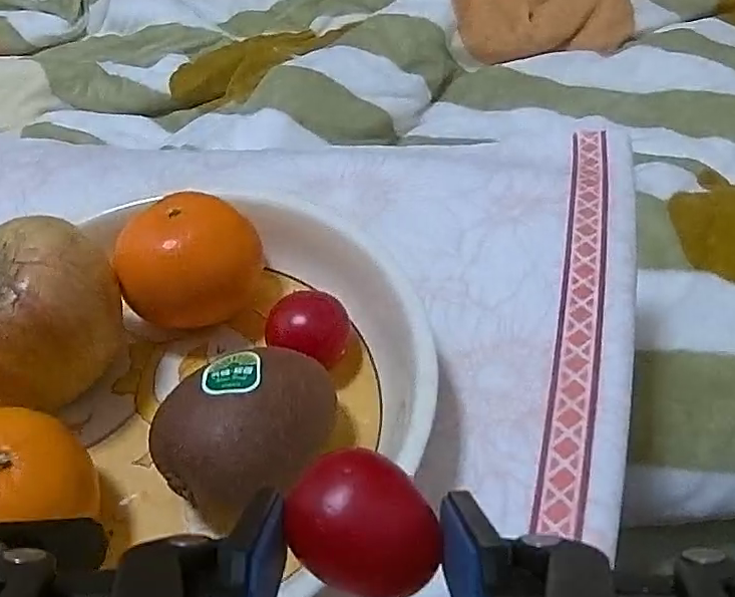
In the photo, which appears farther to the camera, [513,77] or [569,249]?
[513,77]

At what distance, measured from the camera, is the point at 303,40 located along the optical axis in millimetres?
838

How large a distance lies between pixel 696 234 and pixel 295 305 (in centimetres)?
33.8

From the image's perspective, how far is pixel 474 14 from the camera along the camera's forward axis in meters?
0.799

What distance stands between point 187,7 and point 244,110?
0.326 metres

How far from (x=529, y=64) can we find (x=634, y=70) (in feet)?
0.385

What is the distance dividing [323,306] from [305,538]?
14.0 cm

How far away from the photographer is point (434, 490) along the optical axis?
0.247m

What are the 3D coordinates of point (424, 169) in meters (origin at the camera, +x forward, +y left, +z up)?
(0.375, -0.029, 0.065)

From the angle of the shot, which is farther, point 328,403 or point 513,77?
point 513,77

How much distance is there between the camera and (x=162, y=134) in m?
0.772

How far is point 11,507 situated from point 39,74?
76.1 cm

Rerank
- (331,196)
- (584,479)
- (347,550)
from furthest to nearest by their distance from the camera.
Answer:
(331,196), (584,479), (347,550)

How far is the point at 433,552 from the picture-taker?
137 mm

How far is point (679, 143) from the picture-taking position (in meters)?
0.669

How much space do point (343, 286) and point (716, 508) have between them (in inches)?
11.48

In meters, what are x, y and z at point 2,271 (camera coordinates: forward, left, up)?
(0.241, 0.128, 0.010)

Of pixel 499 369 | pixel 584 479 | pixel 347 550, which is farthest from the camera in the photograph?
pixel 499 369

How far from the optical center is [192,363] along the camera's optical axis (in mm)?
292

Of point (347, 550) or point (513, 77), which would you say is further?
point (513, 77)

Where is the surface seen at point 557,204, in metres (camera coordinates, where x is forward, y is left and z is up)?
(0.342, -0.088, 0.044)

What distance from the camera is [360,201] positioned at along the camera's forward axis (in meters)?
0.360

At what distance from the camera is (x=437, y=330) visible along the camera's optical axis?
0.979 feet
